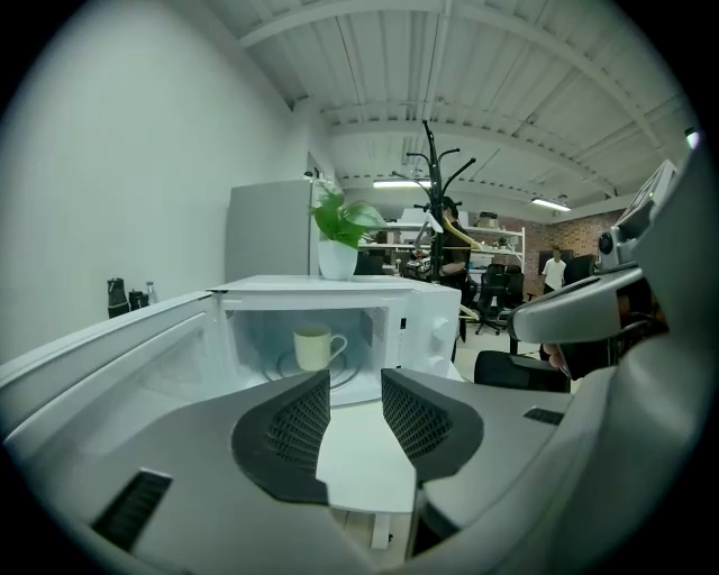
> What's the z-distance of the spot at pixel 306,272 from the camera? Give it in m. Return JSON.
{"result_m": 0.811}
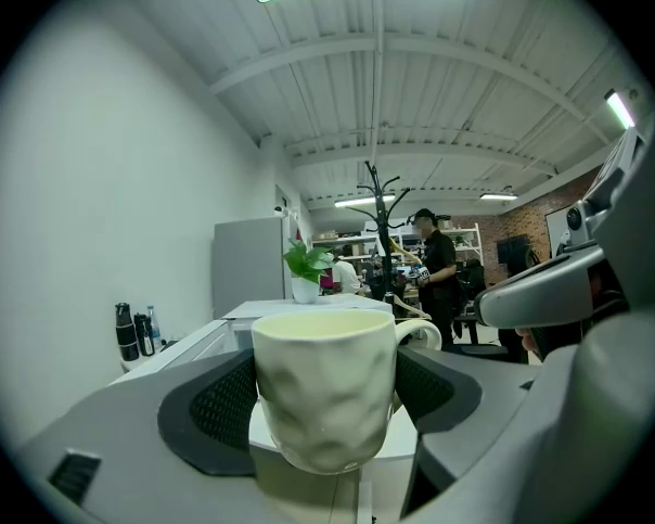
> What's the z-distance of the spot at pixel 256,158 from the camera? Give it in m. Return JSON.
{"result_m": 1.647}
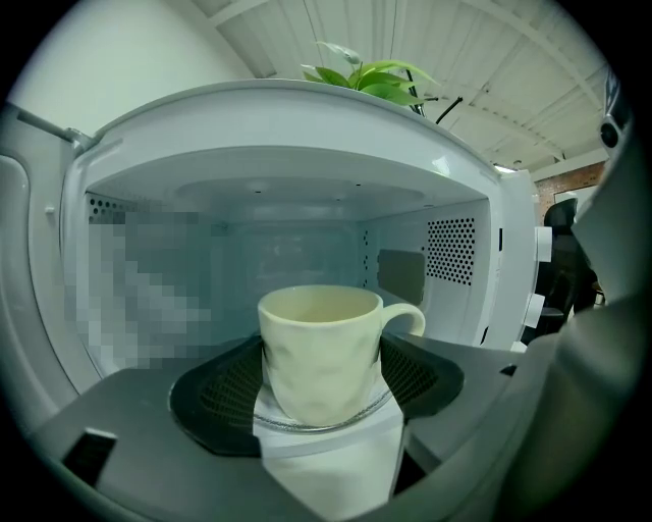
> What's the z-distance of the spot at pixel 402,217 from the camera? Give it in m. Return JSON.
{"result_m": 0.202}
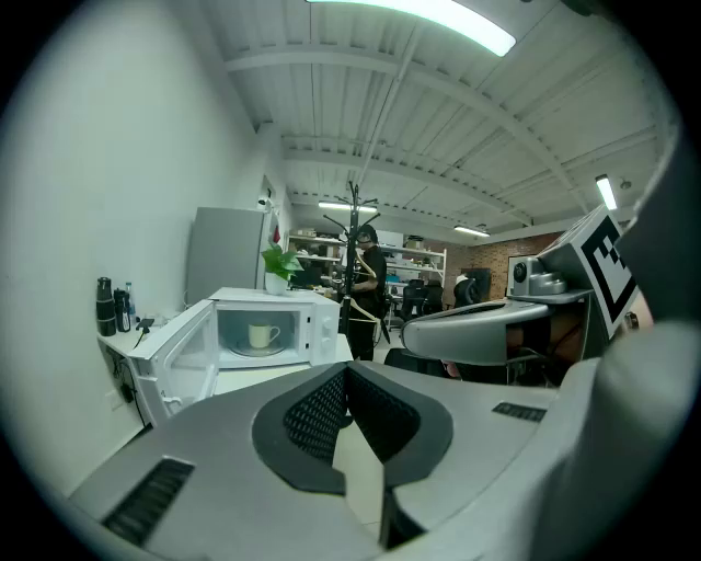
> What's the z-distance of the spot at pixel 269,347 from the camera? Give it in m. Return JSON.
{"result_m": 0.583}
